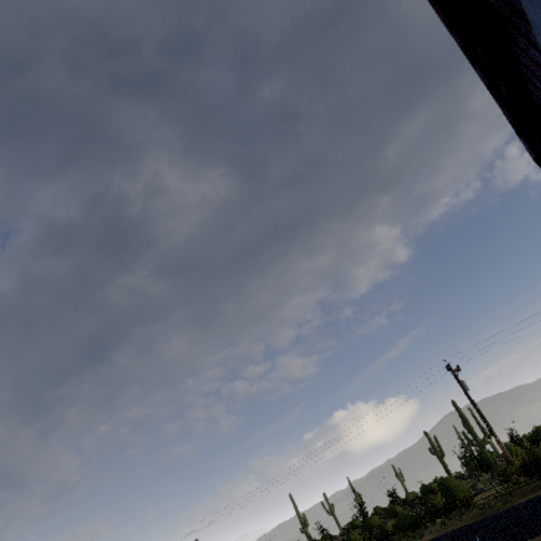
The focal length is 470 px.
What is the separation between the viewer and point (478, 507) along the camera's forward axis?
83.4 feet

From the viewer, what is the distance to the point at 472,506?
26104mm

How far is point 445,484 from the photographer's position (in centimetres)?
4318

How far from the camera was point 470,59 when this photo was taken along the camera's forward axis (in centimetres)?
214

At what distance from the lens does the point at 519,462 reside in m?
27.1

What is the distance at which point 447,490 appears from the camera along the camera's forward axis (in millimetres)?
43693

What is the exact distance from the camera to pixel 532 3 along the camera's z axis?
3.85 feet

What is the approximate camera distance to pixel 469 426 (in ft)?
169

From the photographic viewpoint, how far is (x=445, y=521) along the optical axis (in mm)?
26319
